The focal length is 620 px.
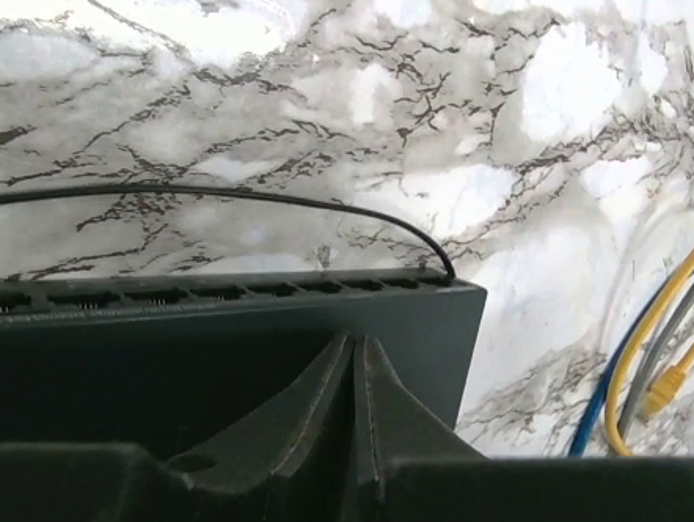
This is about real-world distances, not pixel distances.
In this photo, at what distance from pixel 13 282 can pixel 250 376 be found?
0.054 meters

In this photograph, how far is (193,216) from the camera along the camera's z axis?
145mm

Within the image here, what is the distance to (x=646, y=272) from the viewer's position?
1.038ft

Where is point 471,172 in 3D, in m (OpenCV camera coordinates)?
(0.042, -0.029, 0.204)

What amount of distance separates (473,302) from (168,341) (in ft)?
0.321

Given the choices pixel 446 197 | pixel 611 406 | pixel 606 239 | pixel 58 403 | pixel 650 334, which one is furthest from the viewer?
pixel 650 334

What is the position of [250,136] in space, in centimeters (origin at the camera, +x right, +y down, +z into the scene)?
(-2.3, -3.0, 14.9)

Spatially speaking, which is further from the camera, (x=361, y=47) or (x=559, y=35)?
(x=559, y=35)

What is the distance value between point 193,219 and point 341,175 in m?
0.044

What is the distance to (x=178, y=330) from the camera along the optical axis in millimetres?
130

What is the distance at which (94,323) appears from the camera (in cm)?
11.9

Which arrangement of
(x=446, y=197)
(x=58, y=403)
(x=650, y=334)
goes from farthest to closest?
(x=650, y=334)
(x=446, y=197)
(x=58, y=403)

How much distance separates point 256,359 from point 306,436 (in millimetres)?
64

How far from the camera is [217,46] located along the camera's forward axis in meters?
0.137

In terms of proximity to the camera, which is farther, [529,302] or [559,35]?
[529,302]

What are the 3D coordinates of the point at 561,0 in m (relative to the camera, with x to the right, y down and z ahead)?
(0.073, -0.089, 0.209)

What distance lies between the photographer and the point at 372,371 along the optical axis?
111 mm

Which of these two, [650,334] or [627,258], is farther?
[650,334]

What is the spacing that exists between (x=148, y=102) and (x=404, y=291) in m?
0.081

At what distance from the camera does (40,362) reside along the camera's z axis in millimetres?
115

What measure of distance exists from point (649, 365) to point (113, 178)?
0.324 m

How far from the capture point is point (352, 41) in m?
0.159

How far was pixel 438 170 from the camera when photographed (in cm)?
19.4
